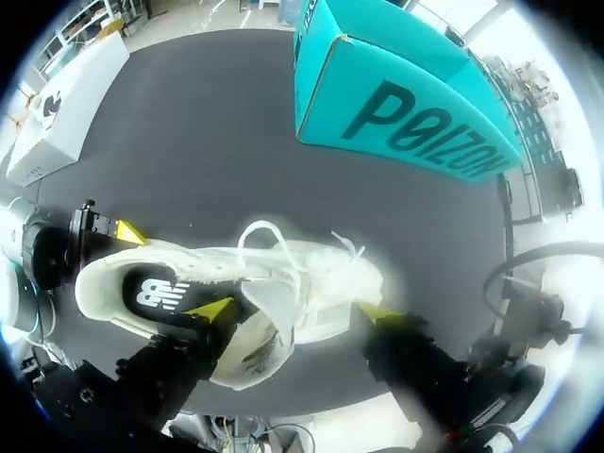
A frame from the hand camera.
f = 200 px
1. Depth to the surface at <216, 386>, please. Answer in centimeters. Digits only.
18.7
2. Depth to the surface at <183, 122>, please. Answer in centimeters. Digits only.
21.4
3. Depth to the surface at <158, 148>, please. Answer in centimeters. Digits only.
20.4
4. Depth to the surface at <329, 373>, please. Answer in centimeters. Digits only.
21.5
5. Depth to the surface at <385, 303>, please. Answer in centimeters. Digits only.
23.8
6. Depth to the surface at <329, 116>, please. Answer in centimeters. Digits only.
18.1
